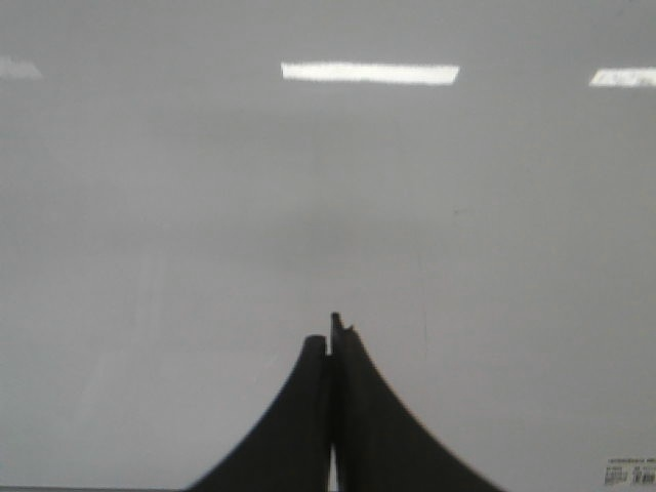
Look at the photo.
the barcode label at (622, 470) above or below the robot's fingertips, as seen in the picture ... Below.
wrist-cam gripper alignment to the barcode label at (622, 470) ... Right 0.23 m, then down 0.25 m.
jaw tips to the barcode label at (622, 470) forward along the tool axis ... 0.22 m.
